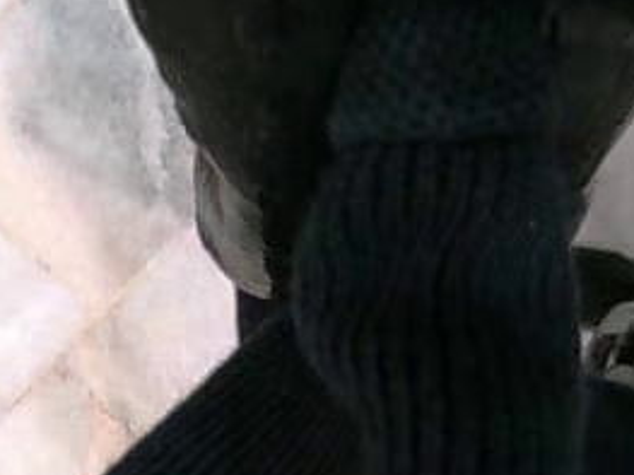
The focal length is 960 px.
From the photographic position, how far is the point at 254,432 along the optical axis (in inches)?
3.06

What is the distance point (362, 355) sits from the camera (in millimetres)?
59

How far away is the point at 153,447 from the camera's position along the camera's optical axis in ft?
0.26

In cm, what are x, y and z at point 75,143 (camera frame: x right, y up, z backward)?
(-21.1, 8.1, -86.1)

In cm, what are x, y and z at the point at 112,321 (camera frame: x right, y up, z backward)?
(-18.7, -7.8, -88.2)

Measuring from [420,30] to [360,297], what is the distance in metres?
0.02

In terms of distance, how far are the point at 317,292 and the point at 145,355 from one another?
84.0 centimetres

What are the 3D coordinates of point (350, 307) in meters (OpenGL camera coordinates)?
(0.002, -0.004, -0.059)

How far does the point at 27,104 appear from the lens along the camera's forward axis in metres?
0.86

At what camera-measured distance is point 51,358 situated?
0.90 metres

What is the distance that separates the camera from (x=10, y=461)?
0.94 meters

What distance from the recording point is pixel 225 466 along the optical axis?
0.08 m

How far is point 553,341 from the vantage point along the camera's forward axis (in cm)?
5.8

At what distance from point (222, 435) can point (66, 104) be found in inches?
32.17

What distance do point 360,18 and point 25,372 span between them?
2.972ft

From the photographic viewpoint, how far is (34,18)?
85.1 cm

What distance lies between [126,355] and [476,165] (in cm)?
85.5

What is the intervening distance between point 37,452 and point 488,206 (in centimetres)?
94.6
